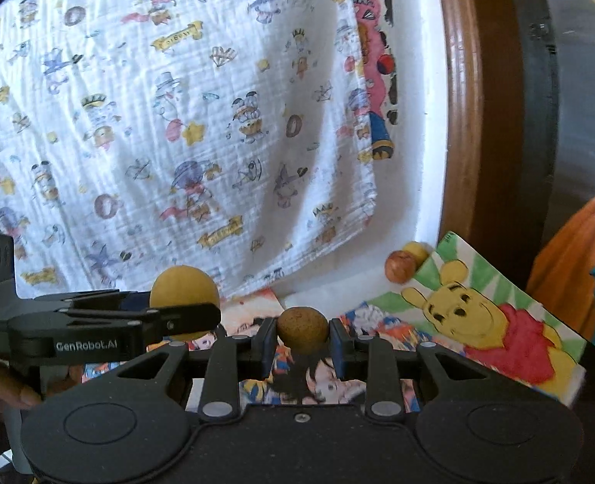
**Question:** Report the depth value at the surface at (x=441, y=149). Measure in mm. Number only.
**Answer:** 508

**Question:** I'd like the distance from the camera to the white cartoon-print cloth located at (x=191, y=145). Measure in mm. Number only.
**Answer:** 344

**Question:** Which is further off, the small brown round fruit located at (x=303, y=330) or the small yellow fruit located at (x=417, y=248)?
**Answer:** small yellow fruit

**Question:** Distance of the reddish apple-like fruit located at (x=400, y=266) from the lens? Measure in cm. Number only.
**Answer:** 54

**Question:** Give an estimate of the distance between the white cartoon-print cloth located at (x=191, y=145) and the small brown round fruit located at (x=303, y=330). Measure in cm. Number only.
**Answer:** 31

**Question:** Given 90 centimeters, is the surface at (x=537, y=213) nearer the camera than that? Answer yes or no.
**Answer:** yes

